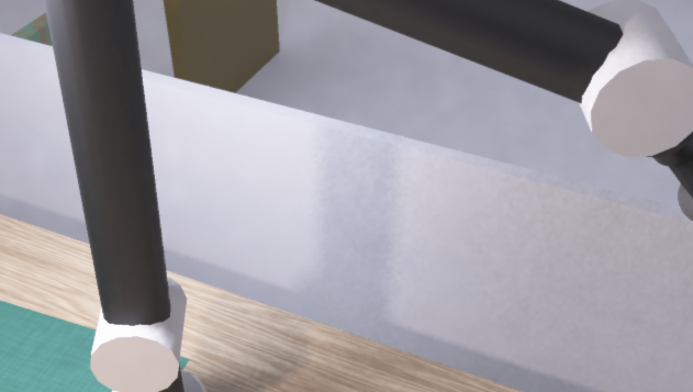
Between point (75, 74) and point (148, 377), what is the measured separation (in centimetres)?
32.7

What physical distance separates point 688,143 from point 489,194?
37.7 cm

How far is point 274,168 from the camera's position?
1267 millimetres

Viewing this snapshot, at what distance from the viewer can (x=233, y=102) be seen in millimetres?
1232

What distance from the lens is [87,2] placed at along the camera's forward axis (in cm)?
69.6

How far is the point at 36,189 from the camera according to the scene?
1.531 meters

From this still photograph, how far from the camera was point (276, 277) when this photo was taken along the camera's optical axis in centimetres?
139.3

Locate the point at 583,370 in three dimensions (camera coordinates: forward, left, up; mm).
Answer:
(1227, -304, -224)

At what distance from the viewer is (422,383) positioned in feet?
3.532

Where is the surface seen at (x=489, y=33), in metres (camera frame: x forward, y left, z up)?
(0.680, -0.101, 0.114)

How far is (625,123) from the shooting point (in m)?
0.695

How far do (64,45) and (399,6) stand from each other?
0.253 m

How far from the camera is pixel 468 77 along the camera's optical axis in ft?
9.537

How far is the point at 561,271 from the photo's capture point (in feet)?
3.775

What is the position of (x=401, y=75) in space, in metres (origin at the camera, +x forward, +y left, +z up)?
(2.922, -0.167, 0.366)

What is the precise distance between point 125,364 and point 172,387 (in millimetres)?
79
